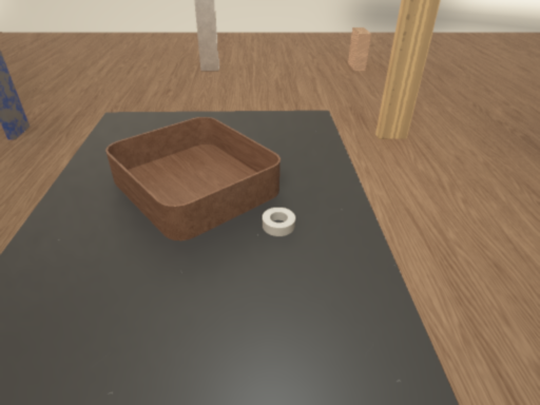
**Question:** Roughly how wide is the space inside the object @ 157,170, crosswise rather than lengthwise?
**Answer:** About 25 cm

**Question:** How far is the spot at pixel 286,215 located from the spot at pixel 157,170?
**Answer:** About 32 cm

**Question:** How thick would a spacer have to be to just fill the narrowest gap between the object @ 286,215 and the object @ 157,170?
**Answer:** About 4 cm

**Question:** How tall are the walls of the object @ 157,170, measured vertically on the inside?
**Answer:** About 7 cm

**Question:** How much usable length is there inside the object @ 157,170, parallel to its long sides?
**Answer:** About 27 cm

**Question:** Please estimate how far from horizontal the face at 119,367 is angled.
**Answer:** About 0°

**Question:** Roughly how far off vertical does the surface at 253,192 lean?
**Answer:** About 0°

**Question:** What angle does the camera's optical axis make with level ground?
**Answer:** About 36°

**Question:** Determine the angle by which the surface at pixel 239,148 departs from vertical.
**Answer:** About 0°

